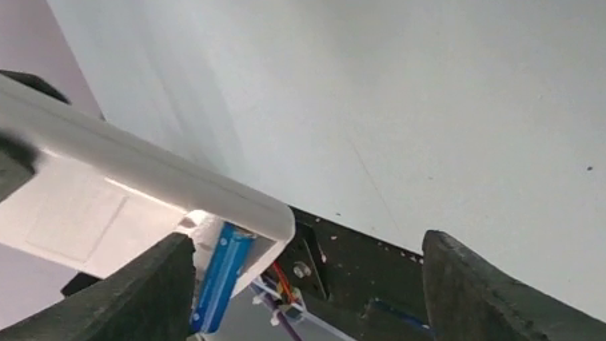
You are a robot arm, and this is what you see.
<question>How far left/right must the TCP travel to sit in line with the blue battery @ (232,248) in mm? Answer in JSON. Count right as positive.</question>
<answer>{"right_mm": -22}</answer>
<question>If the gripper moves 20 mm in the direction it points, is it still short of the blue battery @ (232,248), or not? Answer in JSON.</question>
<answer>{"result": false}</answer>
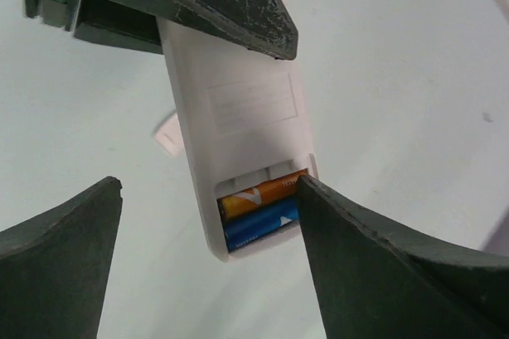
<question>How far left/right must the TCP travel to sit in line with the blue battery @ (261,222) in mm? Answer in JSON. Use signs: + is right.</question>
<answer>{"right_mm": 21}</answer>
